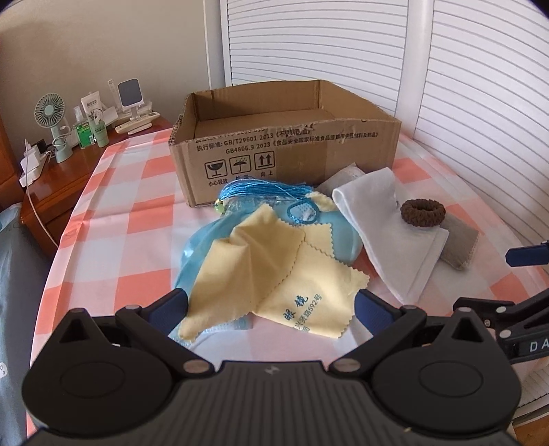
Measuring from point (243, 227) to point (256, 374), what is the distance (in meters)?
0.130

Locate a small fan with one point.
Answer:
(51, 117)

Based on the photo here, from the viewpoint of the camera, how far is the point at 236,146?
0.227 m

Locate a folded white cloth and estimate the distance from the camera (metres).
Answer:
[388,223], 0.214 metres

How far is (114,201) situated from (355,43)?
1.873 feet

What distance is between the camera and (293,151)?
0.246 m

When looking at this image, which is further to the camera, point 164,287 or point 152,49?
point 152,49

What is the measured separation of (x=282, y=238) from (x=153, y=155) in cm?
29.4

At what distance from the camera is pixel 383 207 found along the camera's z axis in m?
0.214

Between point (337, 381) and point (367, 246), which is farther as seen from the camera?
point (367, 246)

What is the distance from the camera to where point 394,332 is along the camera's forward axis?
71 millimetres

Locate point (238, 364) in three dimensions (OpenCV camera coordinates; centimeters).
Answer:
(-0.8, 3.4, 5.8)

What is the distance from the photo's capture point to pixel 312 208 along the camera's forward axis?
0.627ft

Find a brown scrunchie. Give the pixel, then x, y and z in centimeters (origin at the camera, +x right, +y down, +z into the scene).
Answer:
[423, 213], at (14.0, -1.5, 20.6)

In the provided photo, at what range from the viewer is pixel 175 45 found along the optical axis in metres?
0.720

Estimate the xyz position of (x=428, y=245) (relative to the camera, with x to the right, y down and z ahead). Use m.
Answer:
(0.141, 0.014, 0.200)

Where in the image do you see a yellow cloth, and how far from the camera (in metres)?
(275, 271), 0.186 metres

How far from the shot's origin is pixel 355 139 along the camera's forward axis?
250 mm

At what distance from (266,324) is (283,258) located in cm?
5.0

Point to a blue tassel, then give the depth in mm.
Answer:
(254,190), 223 mm

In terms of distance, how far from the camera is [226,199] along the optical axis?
231 millimetres

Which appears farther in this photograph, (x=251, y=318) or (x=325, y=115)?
(x=325, y=115)

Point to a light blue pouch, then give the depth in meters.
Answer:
(346, 240), 0.179 meters
